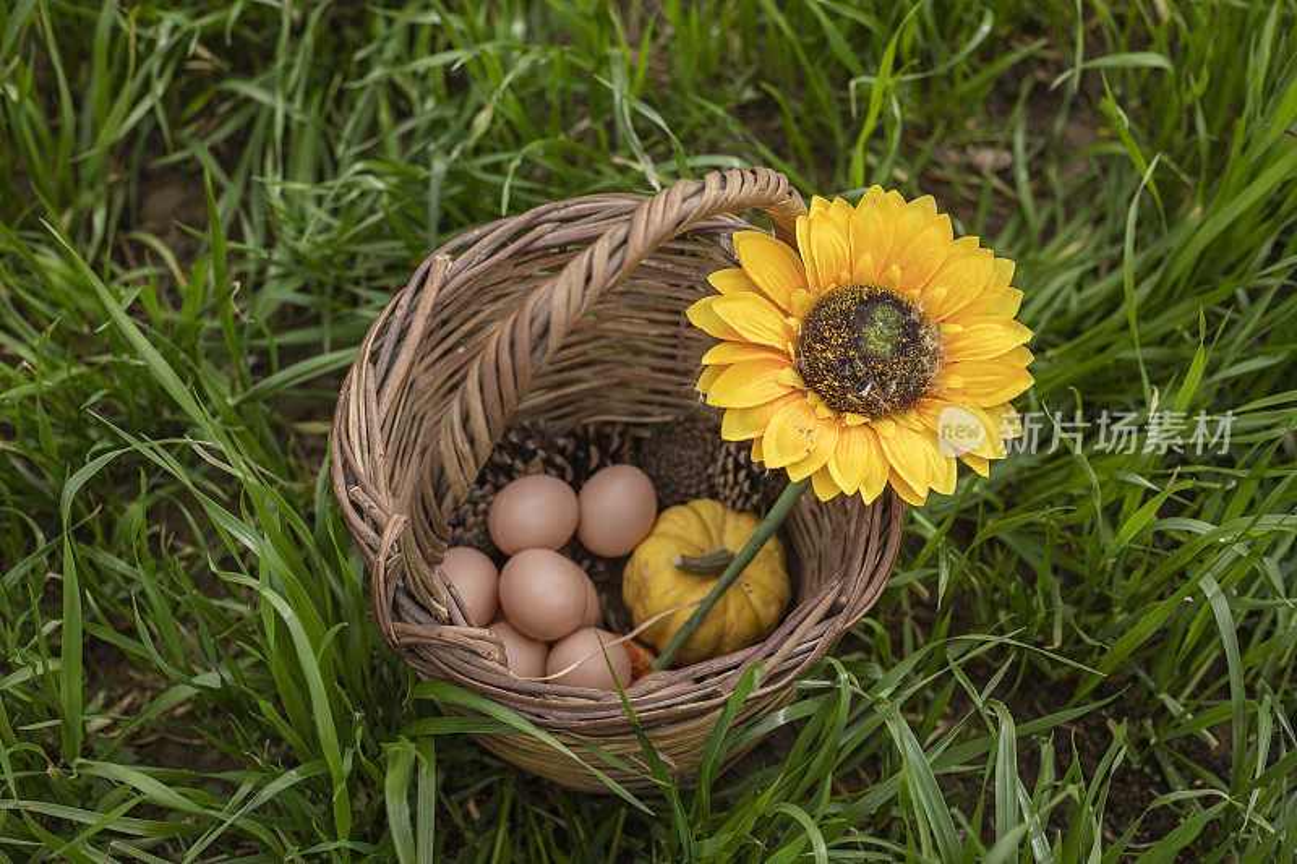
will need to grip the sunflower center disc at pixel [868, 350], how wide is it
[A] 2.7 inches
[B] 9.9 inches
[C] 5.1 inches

A

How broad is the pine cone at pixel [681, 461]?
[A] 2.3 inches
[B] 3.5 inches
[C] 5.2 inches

A

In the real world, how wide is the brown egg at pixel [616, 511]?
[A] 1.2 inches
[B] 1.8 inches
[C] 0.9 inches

B

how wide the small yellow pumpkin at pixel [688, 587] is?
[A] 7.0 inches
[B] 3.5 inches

B

